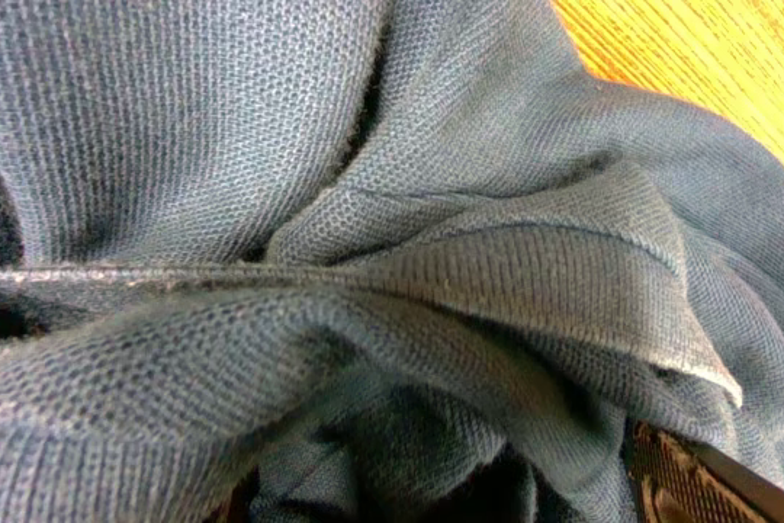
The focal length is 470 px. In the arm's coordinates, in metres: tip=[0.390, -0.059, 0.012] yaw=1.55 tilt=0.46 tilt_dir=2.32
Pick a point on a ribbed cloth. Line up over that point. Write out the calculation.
Ribbed cloth: pixel (447, 234)
Spot straight below the gripper: (417, 401)
Error right in the picture: about -0.002 m
Error up in the picture: about 0.040 m
Picture right, in the arm's axes = (cos(yaw), sin(yaw)) = (cos(1.55), sin(1.55)) = (0.021, 1.000)
Picture up, in the arm's axes = (-sin(yaw), cos(yaw)) = (-1.000, 0.021)
Move = error right * picture right + error up * picture up = -0.002 * (0.021, 1.000) + 0.040 * (-1.000, 0.021) = (-0.040, -0.001) m
Target = tip + move = (0.390, -0.059) + (-0.040, -0.001) = (0.350, -0.060) m
Distance to move = sqrt((-0.040)^2 + (-0.001)^2) = 0.040 m
Already lined up (within 0.02 m)? 0.040 >= 0.02, so no
